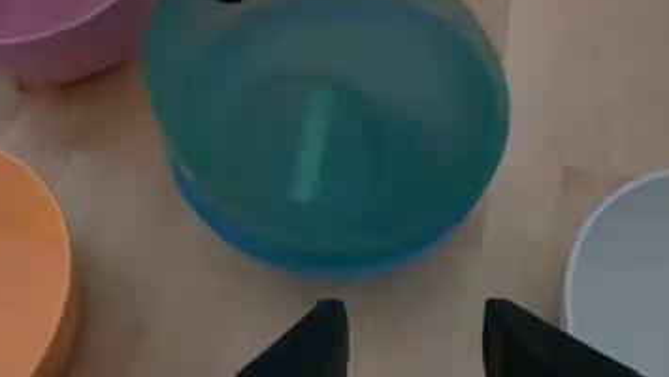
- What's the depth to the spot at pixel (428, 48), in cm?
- 30.7 cm.
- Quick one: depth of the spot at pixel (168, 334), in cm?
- 33.2 cm.
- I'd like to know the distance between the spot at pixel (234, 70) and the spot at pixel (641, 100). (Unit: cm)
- 26.6 cm.
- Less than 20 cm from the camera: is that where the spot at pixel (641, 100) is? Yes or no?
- No.
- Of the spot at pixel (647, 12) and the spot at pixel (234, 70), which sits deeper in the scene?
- The spot at pixel (647, 12).
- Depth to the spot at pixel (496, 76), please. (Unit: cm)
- 30.1 cm.
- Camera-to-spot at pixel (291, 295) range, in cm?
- 34.0 cm.
